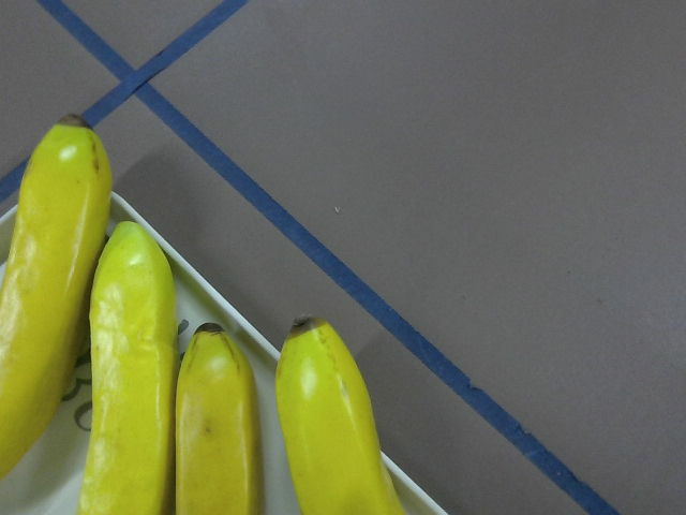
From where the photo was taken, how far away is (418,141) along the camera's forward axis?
269mm

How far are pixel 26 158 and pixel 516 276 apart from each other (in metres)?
0.26

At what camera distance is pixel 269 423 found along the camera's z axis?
0.753ft

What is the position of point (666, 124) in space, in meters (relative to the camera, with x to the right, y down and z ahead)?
(0.183, -0.077, 0.282)

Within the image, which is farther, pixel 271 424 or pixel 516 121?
pixel 516 121

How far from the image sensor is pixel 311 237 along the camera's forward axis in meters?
0.25

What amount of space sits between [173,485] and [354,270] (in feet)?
0.40

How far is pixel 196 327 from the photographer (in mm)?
237

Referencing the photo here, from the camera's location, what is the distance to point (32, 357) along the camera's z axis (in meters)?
0.20

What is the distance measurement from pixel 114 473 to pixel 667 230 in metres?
0.29

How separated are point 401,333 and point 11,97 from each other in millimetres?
236

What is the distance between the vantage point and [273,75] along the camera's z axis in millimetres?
273

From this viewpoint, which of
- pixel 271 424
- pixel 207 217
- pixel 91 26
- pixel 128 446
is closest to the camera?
pixel 128 446

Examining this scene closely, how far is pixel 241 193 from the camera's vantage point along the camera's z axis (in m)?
0.26

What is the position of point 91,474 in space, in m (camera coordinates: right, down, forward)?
(-0.097, 0.083, 0.191)

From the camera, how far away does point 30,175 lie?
20.6 centimetres

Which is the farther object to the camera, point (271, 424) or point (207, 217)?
point (207, 217)

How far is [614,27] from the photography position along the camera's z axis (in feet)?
0.97

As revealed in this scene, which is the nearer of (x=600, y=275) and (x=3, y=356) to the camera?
(x=3, y=356)

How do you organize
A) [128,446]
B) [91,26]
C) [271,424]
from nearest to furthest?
[128,446]
[271,424]
[91,26]

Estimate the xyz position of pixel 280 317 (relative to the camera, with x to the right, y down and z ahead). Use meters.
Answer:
(-0.031, 0.027, 0.242)

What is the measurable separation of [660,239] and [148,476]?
272 millimetres

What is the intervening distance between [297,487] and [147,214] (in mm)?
150
